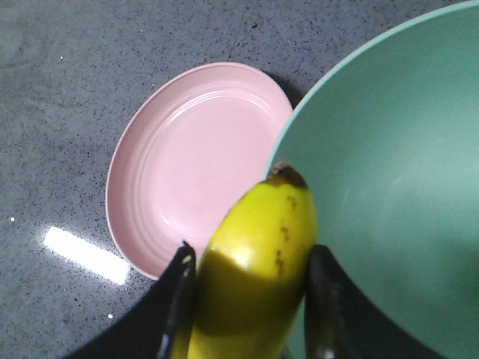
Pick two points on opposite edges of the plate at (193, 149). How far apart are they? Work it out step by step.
Actual span ≈ 19.6 cm
Opposite edges: (118, 248), (258, 70)
Span in pixels = √((258 − 118)² + (248 − 70)²) = 226 px
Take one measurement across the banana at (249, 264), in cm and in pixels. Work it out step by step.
Actual span ≈ 3.1 cm
Opposite edges: (204, 253), (305, 278)
Span in pixels = √((305 − 204)² + (278 − 253)²) = 104 px
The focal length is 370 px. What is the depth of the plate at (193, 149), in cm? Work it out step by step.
Distance = focal length × actual span / span in pixels = 370 × 19.6 / 226 = 32.1 cm
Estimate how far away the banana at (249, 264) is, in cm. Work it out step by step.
Distance = focal length × actual span / span in pixels = 370 × 3.1 / 104 = 11.0 cm
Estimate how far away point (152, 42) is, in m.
0.434
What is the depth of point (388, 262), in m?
0.219
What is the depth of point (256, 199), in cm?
11.3
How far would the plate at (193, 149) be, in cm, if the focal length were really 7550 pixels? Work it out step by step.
Distance = focal length × actual span / span in pixels = 7550 × 19.6 / 226 = 654.8 cm
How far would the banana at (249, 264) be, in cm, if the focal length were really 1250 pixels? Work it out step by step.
Distance = focal length × actual span / span in pixels = 1250 × 3.1 / 104 = 37.3 cm
